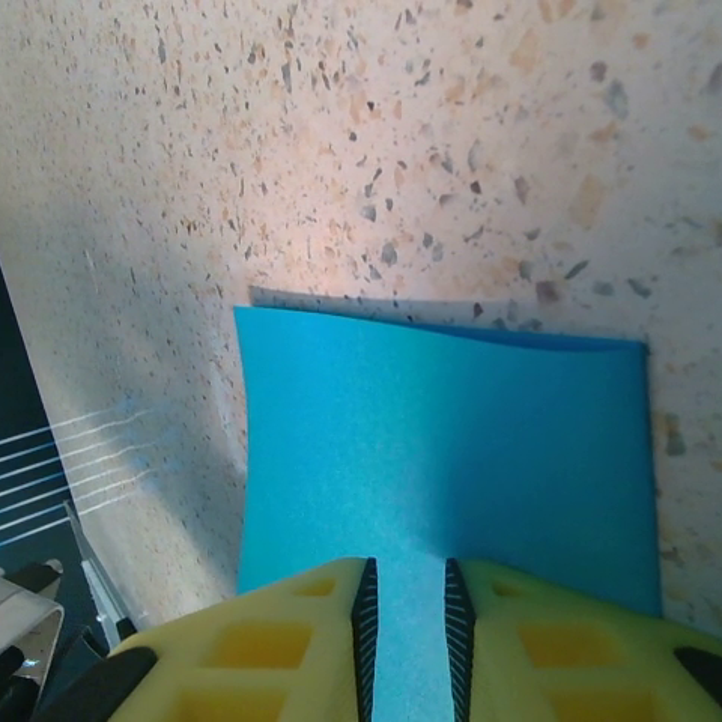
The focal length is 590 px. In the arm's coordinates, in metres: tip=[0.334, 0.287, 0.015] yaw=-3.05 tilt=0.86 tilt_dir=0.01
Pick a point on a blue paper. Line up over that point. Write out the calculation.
Blue paper: at (412, 447)
Where the gripper would land: (444, 565)
Offset right in the image ≈ -0.008 m
Offset up in the image ≈ 0.020 m
Image right, in the arm's axes = (cos(yaw), sin(yaw)) = (cos(-3.05), sin(-3.05)) = (-0.996, -0.091)
Image up, in the arm's axes = (-sin(yaw), cos(yaw)) = (0.091, -0.996)
Move = offset right × image right + offset up × image up = -0.008 × (-0.996, -0.091) + 0.020 × (0.091, -0.996) = (0.010, -0.019) m
Goal = tip + move = (0.334, 0.287) + (0.010, -0.019) = (0.344, 0.268) m
Length of the move = √(0.010² + (-0.019)²) = 0.021 m
Lined up already (within 0.02 m)? 0.021 ≥ 0.02, so no
